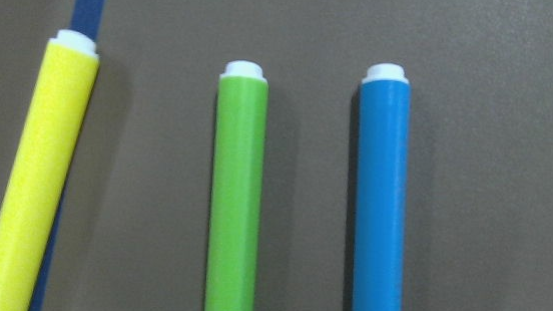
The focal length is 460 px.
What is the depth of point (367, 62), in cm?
15.6
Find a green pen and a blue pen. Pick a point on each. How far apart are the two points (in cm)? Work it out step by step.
Green pen: pixel (235, 228), depth ≈ 14.5 cm
Blue pen: pixel (381, 237), depth ≈ 14.3 cm
Difference across the image ≈ 4.5 cm
Depth difference = 14.5 − 14.3 = 0.2 cm
Straight-line distance = √(difference across the image² + depth difference²) = √(4.5² + 0.2²) = 4.5 cm
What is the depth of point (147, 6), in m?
0.158
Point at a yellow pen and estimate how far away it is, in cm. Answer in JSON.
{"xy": [38, 188], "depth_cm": 14.6}
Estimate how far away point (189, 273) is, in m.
0.156
